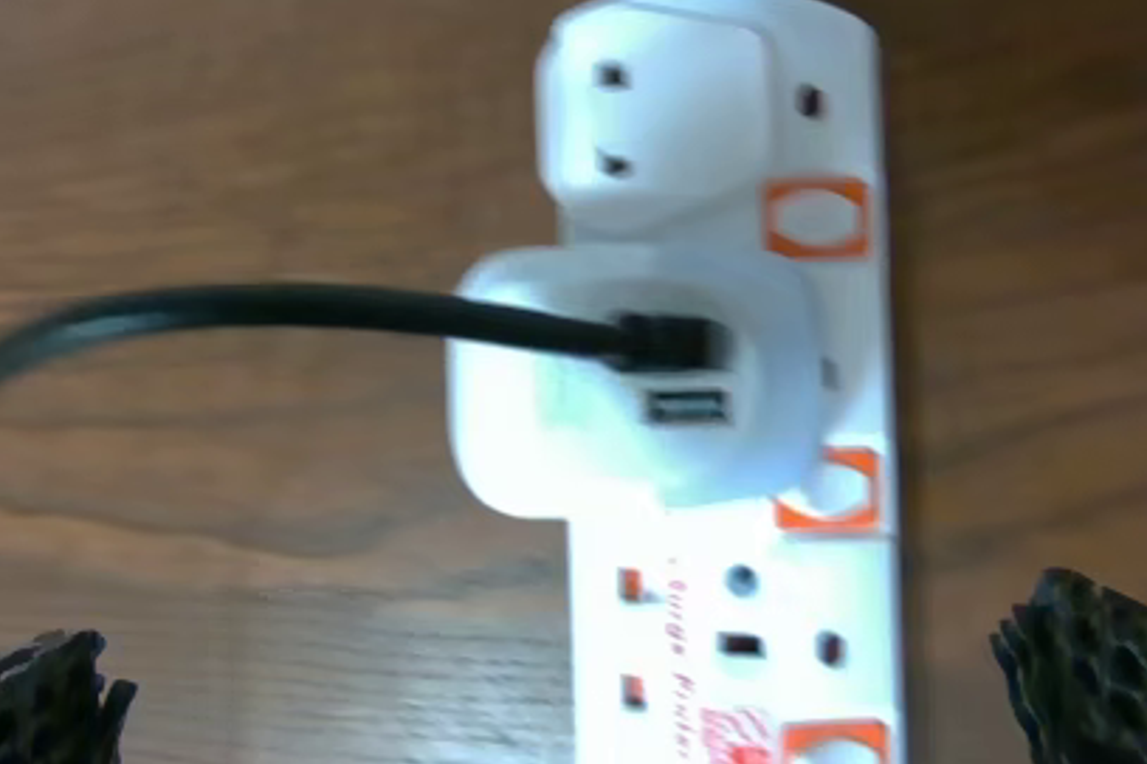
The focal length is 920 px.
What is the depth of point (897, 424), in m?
0.200
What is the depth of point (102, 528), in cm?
26.5
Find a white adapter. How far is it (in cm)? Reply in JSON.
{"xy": [708, 80], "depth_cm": 18.6}
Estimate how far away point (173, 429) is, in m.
0.258
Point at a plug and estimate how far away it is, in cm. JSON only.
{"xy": [576, 432], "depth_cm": 16.2}
